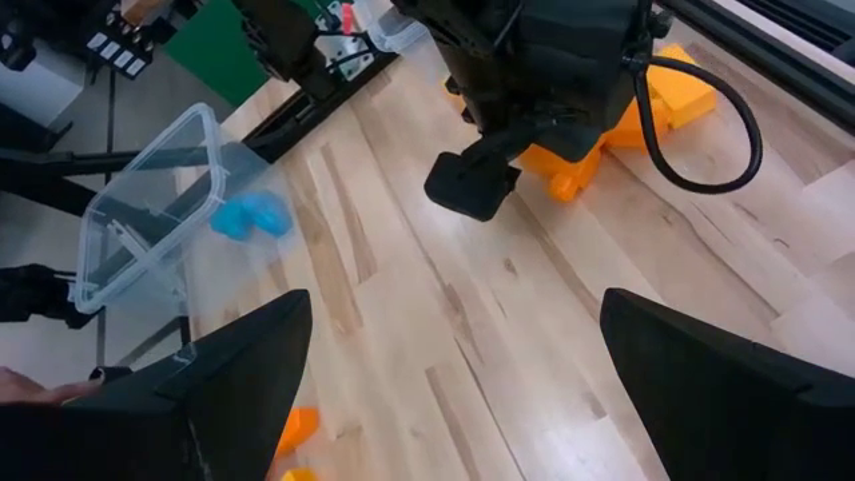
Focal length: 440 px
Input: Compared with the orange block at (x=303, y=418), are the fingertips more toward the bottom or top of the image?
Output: top
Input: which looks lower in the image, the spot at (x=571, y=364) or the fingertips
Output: the spot at (x=571, y=364)
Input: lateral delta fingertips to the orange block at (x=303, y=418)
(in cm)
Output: left: 14.0 centimetres
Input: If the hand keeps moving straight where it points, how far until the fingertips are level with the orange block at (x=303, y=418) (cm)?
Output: about 26.6 centimetres
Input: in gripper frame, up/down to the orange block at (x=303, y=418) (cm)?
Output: down: 28.6 centimetres
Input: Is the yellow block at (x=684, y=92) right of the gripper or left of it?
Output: right
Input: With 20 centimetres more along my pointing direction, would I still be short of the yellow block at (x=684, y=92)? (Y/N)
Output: Y
